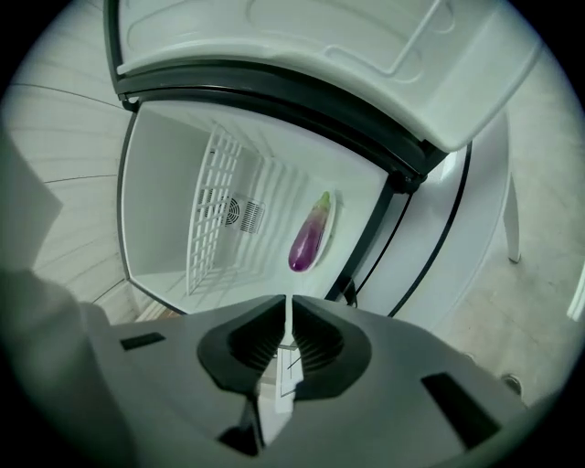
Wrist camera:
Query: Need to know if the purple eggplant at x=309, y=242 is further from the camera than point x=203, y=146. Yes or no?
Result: no
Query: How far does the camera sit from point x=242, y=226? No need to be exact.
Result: 0.39m
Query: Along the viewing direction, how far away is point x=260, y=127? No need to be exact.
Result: 0.16m
